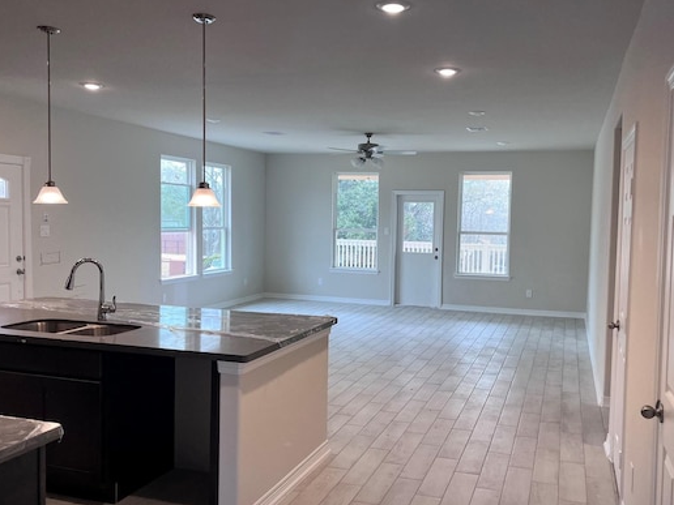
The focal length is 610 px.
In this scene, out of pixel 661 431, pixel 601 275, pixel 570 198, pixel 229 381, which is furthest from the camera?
pixel 570 198

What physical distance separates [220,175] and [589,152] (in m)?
5.70

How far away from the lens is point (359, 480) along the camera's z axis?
348cm

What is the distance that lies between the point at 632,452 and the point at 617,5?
2122 millimetres

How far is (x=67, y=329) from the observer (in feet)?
11.9

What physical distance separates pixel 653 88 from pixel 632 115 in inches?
30.6

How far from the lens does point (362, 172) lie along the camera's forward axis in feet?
34.1

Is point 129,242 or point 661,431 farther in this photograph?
point 129,242

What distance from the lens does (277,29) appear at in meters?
3.47

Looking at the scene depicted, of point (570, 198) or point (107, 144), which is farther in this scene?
point (570, 198)

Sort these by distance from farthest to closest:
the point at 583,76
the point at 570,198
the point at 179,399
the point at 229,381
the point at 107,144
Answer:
the point at 570,198, the point at 107,144, the point at 583,76, the point at 179,399, the point at 229,381

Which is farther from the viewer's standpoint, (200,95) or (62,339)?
(200,95)

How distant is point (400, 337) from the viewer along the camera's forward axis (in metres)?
7.64

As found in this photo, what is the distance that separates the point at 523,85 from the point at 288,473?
3.33 metres

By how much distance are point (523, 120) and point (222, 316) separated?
13.6 ft

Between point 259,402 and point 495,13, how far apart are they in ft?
7.56

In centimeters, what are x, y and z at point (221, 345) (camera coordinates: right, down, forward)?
(-55, 45, 295)

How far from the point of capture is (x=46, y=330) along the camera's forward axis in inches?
145

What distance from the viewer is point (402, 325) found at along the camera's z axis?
846 cm

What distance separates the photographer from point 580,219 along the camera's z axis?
9.11 meters

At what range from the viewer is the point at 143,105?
20.0ft

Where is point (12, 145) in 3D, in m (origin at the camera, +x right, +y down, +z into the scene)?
(-3.03, -1.00, 5.82)

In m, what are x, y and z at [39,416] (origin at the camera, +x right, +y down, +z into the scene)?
(-1.53, 0.85, 3.20)
